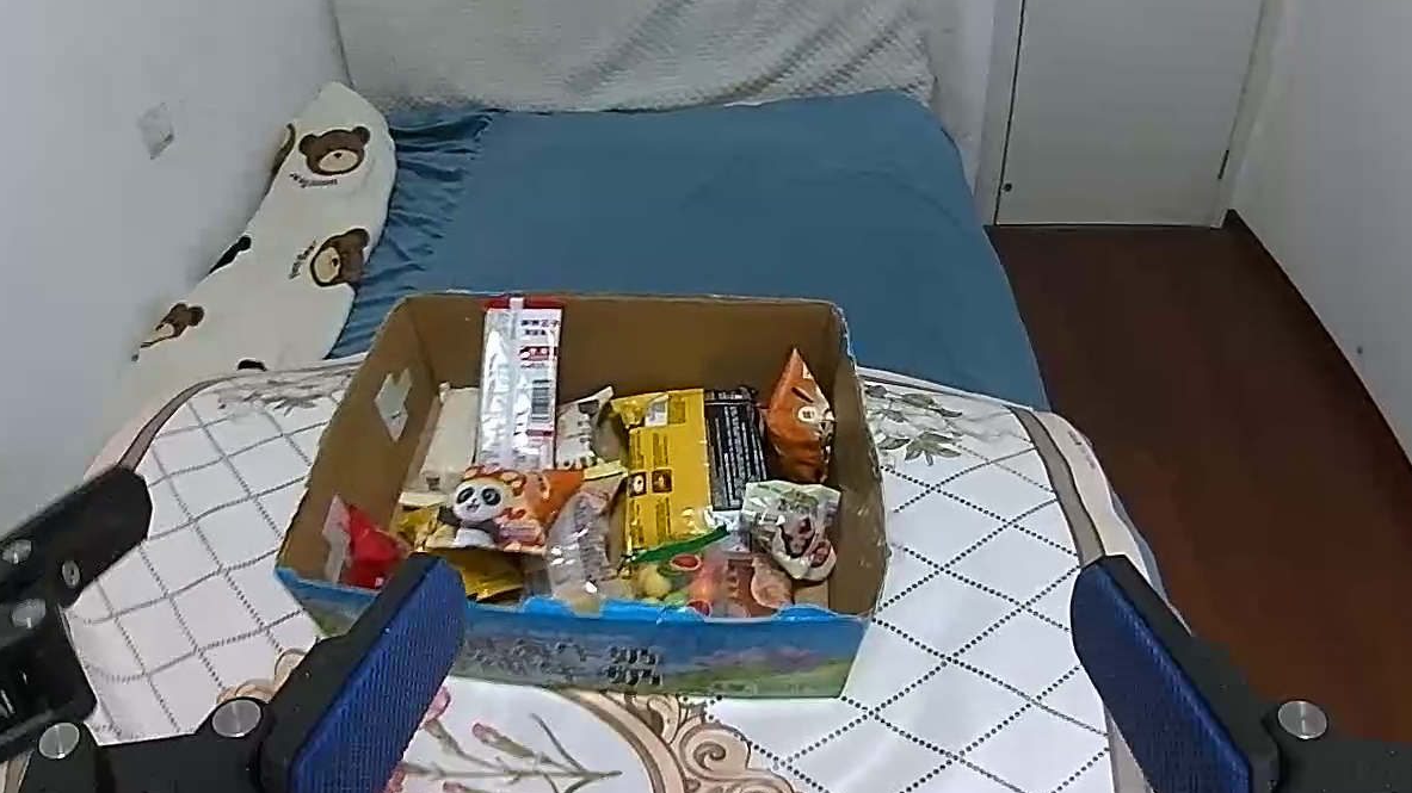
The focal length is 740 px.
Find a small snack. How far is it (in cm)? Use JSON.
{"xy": [787, 516], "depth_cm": 46.6}
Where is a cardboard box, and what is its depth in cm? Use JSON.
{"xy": [628, 344], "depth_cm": 56.6}
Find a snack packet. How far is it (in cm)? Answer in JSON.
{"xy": [522, 333], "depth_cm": 51.2}
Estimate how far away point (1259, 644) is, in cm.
114.1
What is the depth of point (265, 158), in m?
1.368
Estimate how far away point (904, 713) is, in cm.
41.4
